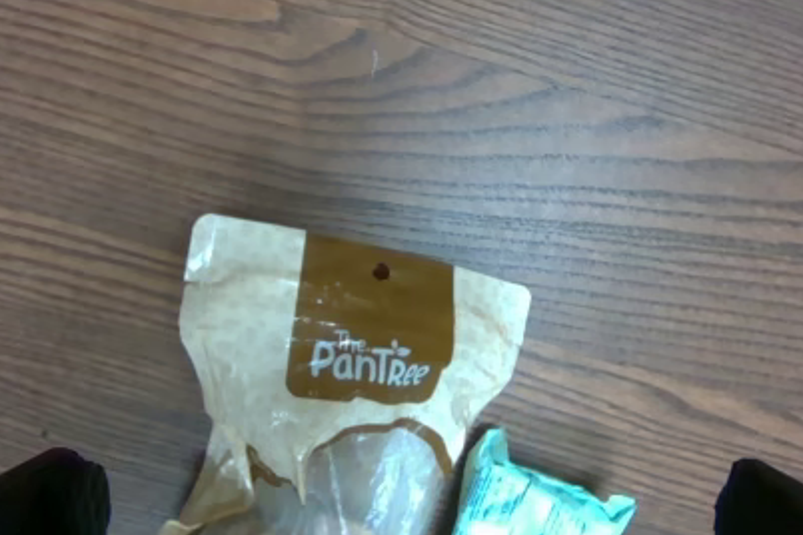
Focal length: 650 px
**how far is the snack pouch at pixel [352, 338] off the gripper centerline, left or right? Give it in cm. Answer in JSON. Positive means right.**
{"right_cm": -2.0}

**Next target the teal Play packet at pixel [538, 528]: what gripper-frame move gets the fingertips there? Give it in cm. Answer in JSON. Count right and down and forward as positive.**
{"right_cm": 5.7, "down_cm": 15.4, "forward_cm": 12.8}

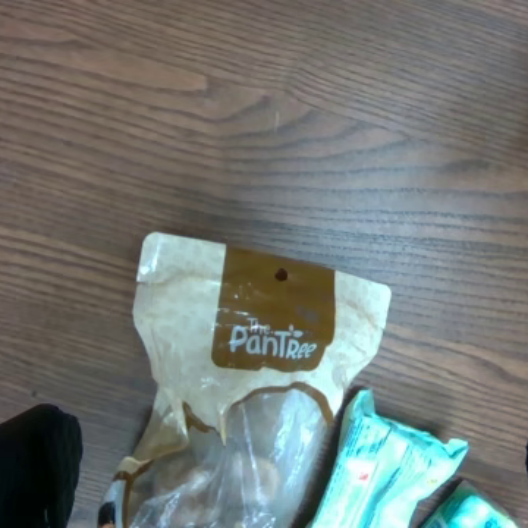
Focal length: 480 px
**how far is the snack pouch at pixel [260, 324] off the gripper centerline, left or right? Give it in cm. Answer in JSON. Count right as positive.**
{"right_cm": -2.0}

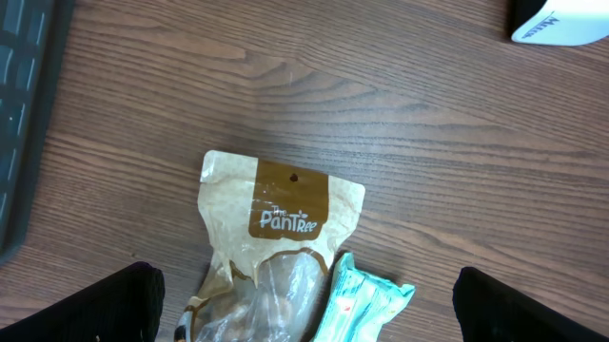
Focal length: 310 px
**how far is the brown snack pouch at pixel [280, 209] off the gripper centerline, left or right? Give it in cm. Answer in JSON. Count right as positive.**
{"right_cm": -2.0}

